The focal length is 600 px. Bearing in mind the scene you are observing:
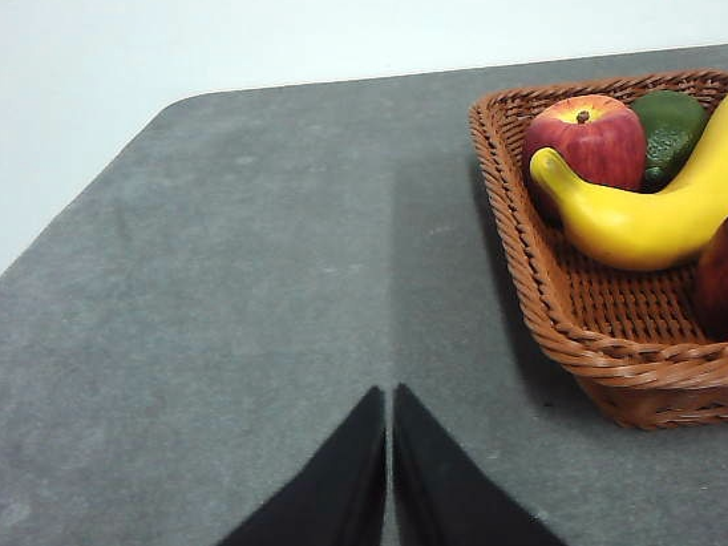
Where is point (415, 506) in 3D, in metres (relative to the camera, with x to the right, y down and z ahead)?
(0.008, 0.035, 0.091)

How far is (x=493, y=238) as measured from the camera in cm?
38.0

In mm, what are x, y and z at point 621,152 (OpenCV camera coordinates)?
(139, -65, 320)

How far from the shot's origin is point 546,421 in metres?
0.26

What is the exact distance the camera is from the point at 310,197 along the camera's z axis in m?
0.46

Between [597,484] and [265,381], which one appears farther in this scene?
[265,381]

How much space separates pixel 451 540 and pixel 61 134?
807 mm

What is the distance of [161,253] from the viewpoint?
41.6 cm

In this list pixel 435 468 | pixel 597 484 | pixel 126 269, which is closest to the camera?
pixel 435 468

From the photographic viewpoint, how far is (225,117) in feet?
2.17

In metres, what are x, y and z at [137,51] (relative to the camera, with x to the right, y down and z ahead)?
(-0.257, -0.253, 0.696)

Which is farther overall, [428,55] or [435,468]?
[428,55]

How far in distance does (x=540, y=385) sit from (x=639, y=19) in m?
0.55

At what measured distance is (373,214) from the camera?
0.43 meters

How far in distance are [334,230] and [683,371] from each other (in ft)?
0.85

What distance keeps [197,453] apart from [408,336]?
11.5cm

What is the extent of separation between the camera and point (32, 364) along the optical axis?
33.3 cm

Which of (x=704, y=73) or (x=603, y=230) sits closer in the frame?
(x=603, y=230)

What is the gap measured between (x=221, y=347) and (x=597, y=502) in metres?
0.20

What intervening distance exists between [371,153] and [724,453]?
1.185 feet

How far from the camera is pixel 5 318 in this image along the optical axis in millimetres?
374

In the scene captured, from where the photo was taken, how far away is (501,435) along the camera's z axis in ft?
0.83

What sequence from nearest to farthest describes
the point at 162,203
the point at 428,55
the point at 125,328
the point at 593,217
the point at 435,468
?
the point at 435,468 < the point at 593,217 < the point at 125,328 < the point at 162,203 < the point at 428,55
